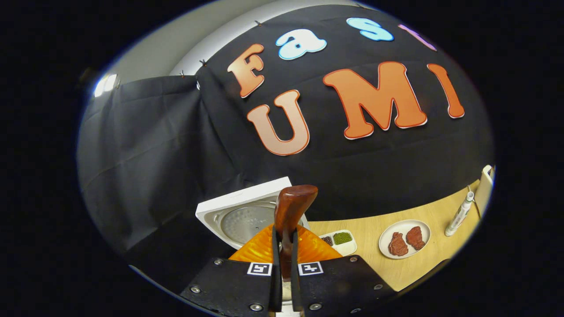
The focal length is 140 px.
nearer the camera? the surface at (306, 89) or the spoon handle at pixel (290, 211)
The spoon handle at pixel (290, 211)
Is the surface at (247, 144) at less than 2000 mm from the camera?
Yep
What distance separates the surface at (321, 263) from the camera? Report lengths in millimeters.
69 mm
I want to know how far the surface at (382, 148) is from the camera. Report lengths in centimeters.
46.0 cm
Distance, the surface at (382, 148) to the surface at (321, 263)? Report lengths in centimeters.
55.8 cm
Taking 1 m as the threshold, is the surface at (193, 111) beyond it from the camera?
Nope
